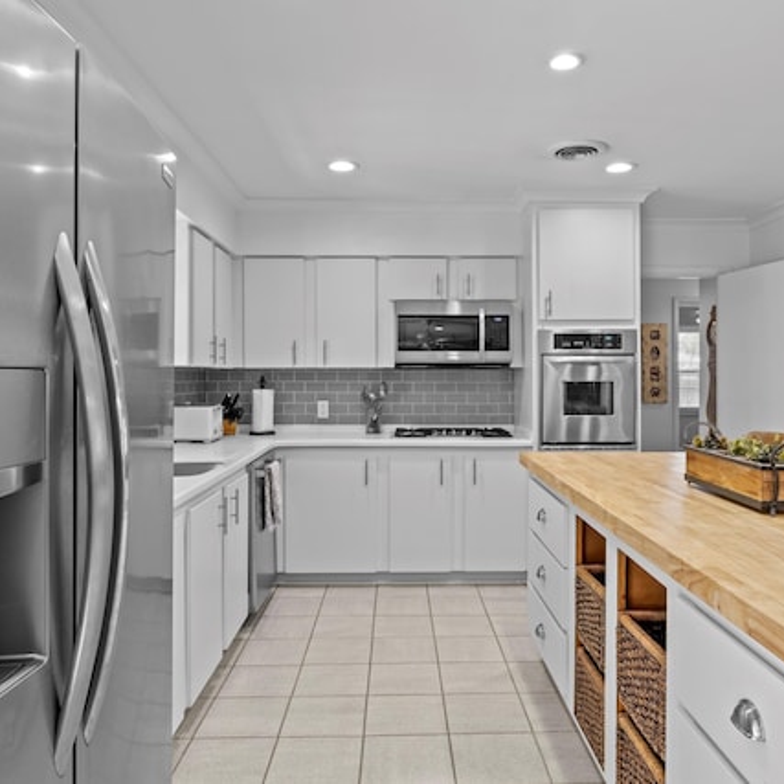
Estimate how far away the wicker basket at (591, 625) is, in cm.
214.1
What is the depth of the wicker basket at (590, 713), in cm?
213.3
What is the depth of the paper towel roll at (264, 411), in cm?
462.5
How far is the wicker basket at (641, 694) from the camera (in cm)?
166.9
